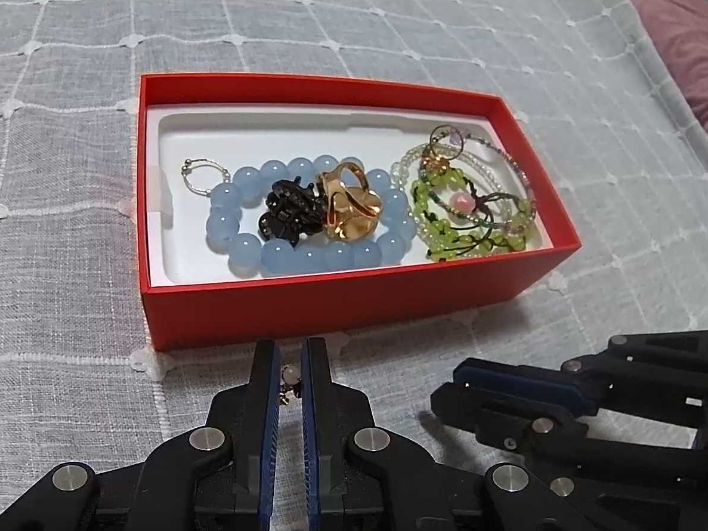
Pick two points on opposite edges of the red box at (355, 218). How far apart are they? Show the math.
Real size ≈ 10.7 cm
Opposite edges: (341, 78), (366, 326)
Size in pixels = sqrt((366 - 341)^2 + (326 - 78)^2) = 249 px
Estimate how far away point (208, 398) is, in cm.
15.4
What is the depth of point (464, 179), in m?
0.195
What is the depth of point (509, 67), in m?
0.364
